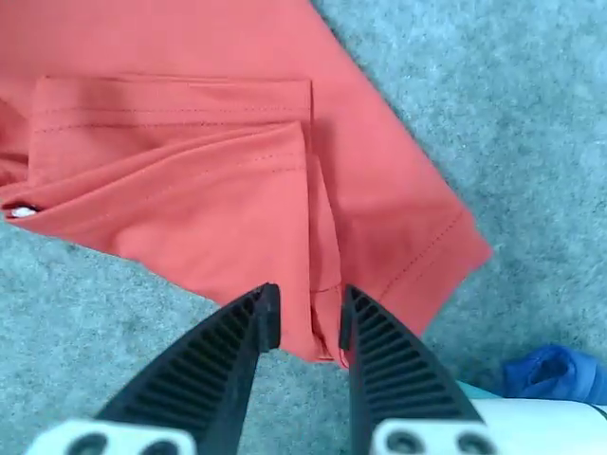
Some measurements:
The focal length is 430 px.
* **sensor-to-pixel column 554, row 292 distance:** 9.1 in.
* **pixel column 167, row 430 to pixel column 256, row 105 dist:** 5.3 in.
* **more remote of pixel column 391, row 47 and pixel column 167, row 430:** Pixel column 391, row 47.
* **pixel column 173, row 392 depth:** 3.3 in.
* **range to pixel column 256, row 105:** 6.9 in.
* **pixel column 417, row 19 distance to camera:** 7.5 in.
